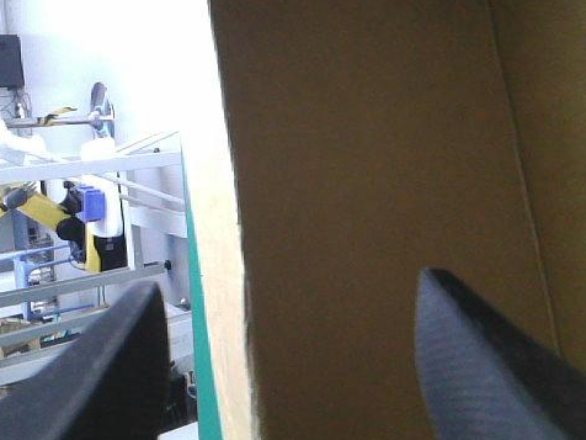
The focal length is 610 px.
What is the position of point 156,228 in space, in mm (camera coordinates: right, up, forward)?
(-583, -36, 2619)

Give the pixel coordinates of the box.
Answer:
(388, 139)

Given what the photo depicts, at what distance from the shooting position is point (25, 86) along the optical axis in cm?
454.8

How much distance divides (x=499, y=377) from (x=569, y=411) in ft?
0.03

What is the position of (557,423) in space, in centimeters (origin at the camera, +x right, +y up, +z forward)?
(2.9, -2.2, 7.1)

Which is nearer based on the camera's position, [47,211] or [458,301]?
[458,301]

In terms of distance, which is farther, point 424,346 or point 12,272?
point 12,272

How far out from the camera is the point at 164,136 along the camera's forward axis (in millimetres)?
2465

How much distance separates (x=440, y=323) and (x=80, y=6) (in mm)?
3714

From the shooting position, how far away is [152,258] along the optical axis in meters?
2.93

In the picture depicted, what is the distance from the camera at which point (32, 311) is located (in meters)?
3.16

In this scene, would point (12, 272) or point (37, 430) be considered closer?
point (37, 430)

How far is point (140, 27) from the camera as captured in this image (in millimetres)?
2728

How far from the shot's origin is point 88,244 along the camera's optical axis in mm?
2941

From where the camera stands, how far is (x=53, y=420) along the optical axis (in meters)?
0.07

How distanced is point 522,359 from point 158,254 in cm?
286.1

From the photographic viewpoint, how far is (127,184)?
2496mm

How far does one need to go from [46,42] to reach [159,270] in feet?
7.13
